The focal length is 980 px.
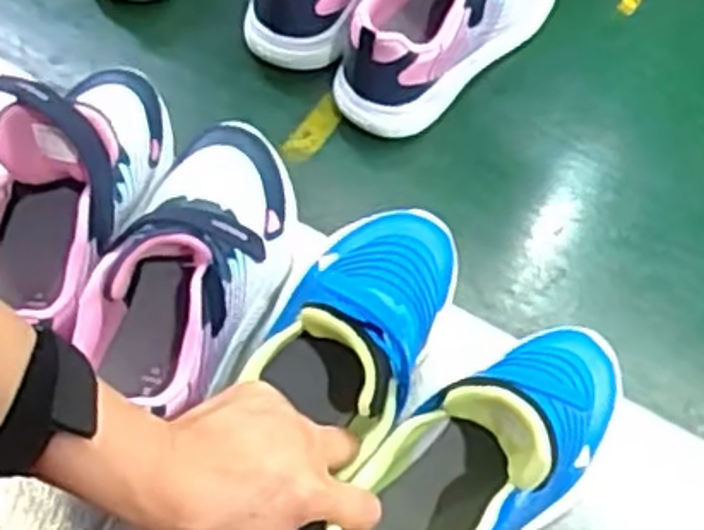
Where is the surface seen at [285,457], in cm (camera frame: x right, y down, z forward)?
(-3.1, 9.1, 46.5)

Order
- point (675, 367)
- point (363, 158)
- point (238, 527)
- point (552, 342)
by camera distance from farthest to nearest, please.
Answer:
point (363, 158) → point (675, 367) → point (552, 342) → point (238, 527)

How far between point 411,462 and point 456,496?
0.03 metres

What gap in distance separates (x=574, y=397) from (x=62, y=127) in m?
0.32

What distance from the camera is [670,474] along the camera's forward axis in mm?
574

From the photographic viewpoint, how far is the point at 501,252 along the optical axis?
667 millimetres

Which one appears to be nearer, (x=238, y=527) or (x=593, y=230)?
(x=238, y=527)

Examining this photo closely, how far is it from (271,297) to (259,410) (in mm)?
122

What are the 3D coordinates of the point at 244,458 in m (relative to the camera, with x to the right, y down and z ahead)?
(-0.051, 0.091, 0.465)

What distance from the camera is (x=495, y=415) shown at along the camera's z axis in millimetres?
483

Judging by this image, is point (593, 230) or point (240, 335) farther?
point (593, 230)

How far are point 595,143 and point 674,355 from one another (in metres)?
0.17

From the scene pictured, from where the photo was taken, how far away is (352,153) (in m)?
0.72

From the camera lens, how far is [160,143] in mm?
642

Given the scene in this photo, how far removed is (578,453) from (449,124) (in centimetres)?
28.2

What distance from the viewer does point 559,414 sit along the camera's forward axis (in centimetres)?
53.7

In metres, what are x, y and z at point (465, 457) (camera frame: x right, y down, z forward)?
(0.063, 0.107, 0.546)

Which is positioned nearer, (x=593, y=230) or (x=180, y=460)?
(x=180, y=460)

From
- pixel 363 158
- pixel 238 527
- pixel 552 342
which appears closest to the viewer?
pixel 238 527

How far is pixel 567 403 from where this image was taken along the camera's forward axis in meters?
0.54

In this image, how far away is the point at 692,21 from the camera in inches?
30.03

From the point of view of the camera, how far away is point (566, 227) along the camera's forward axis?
0.67 m

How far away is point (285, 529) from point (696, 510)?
0.839 feet
